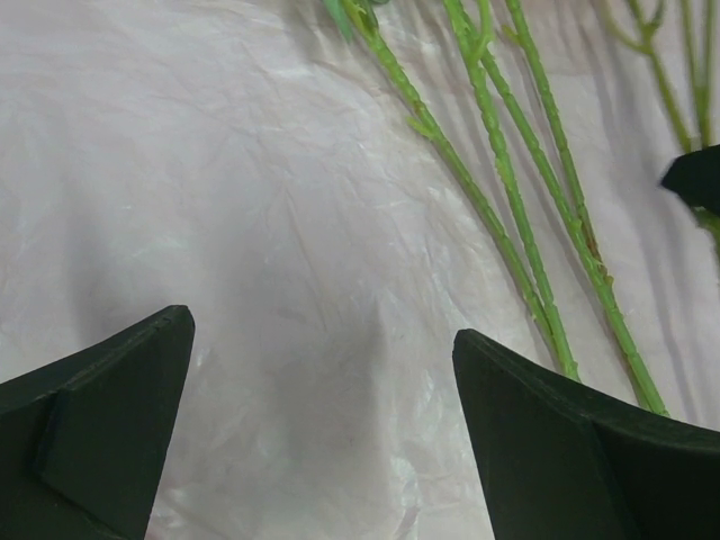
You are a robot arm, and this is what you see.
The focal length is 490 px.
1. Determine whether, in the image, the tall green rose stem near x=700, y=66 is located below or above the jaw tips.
above
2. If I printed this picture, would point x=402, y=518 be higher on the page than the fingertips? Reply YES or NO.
NO
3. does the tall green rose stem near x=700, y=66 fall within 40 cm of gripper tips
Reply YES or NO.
YES
